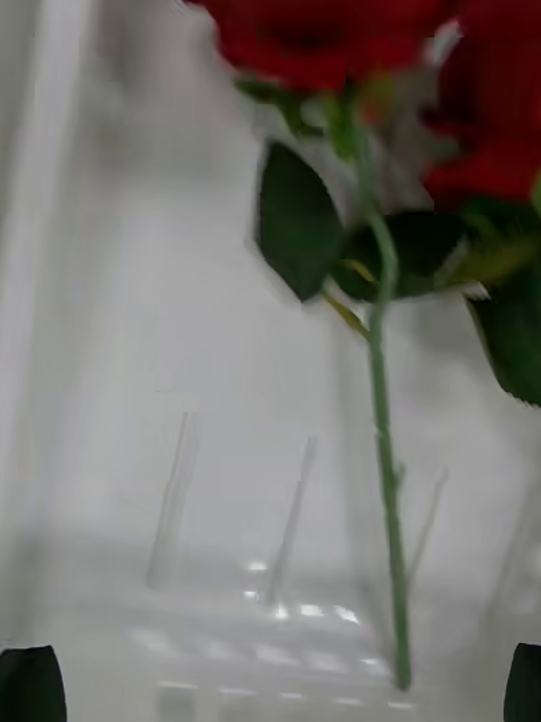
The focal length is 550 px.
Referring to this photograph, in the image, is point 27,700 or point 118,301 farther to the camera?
point 118,301

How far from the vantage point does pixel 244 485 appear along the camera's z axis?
221mm

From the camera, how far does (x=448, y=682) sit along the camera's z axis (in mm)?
247

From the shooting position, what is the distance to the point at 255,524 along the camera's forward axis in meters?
0.224

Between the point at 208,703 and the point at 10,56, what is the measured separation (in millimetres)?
256

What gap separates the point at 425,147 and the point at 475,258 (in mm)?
53

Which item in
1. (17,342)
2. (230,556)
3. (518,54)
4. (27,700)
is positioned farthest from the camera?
(230,556)

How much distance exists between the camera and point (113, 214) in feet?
0.658

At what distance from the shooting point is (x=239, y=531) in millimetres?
223

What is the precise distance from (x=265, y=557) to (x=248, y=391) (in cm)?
7.2

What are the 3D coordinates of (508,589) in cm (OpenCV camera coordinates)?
(11.2, 10.8, 24.8)

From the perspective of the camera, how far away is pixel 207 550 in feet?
0.726

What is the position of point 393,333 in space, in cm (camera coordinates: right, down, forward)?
(5.0, -1.1, 22.3)

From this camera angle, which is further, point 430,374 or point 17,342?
point 430,374

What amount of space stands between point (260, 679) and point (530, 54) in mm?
247

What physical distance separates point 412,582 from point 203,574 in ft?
0.310

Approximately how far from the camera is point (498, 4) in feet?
0.495

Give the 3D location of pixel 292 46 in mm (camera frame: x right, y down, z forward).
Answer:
(6, -84, 151)

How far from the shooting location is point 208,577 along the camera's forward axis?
0.223 meters

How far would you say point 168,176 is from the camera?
202 millimetres

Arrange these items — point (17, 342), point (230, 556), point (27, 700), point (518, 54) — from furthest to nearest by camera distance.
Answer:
point (230, 556)
point (17, 342)
point (518, 54)
point (27, 700)

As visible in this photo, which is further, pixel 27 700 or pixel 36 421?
pixel 36 421

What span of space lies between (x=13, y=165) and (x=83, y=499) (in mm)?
126
